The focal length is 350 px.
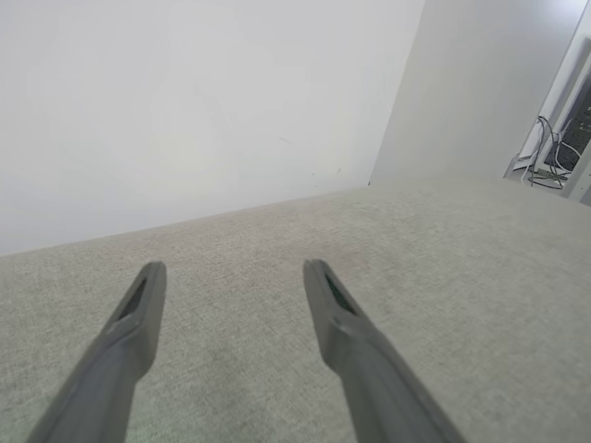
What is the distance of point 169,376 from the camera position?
0.486 ft

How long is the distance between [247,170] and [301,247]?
10.54 inches

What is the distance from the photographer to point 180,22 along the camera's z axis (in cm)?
34.5

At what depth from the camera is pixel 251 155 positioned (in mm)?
500

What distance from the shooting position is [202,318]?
7.21 inches

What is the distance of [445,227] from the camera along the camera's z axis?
343 mm

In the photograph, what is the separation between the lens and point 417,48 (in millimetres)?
661

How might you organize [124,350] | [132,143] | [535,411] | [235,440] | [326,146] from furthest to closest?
[326,146] → [132,143] → [535,411] → [235,440] → [124,350]

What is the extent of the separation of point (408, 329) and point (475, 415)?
0.166 feet

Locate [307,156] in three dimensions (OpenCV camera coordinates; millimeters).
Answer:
(18, -108, 588)

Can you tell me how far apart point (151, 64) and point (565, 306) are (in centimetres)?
40.3

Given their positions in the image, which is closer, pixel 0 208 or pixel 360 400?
pixel 360 400

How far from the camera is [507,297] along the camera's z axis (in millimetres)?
252

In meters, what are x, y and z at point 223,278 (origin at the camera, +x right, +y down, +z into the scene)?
(-0.046, 0.036, 0.217)

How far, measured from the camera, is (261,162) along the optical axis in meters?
0.52

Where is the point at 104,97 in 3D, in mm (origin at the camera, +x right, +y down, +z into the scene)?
(-191, -126, 323)

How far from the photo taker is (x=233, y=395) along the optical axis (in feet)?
0.48

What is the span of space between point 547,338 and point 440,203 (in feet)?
0.70

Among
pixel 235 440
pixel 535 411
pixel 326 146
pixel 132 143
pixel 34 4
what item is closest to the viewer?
pixel 235 440

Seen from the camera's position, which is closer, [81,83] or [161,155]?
[81,83]

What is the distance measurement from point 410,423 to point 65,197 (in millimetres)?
385

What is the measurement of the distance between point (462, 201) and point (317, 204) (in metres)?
0.19
